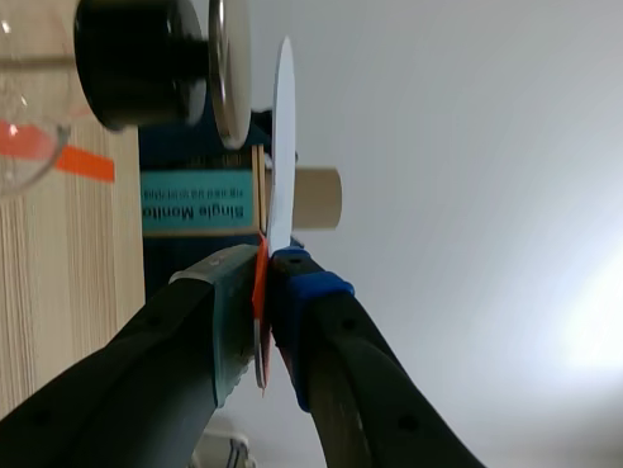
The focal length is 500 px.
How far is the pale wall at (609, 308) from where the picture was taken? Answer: 149.6 centimeters
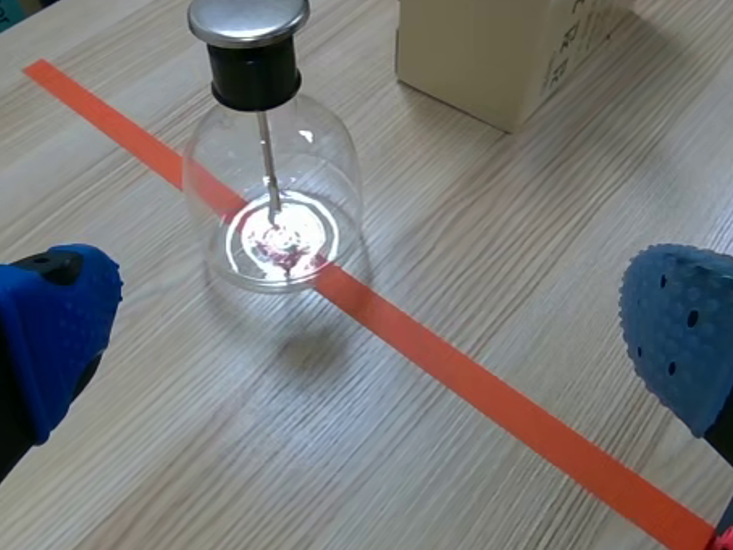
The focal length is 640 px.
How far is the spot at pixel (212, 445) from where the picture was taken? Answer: 30.5 centimeters
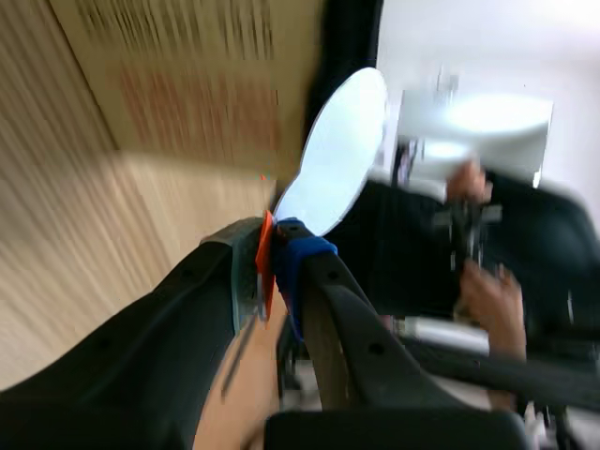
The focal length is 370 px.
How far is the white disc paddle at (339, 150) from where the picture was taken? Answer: 15.2 centimeters
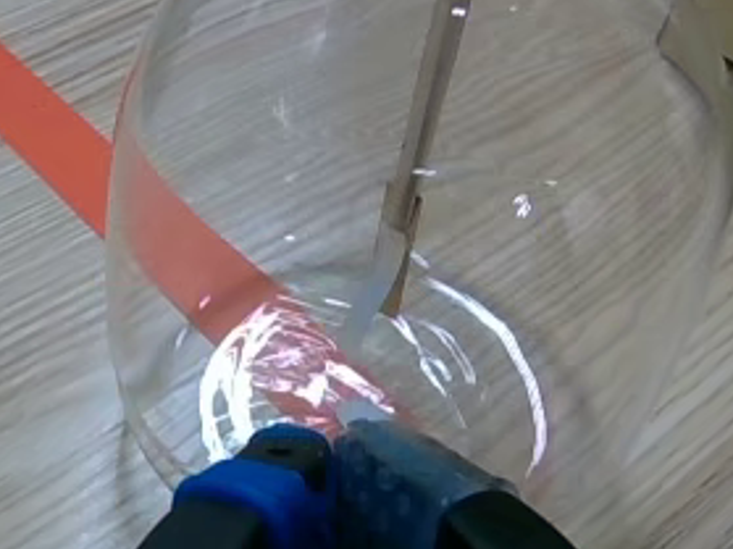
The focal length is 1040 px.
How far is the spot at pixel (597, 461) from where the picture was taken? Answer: 20.2 centimeters
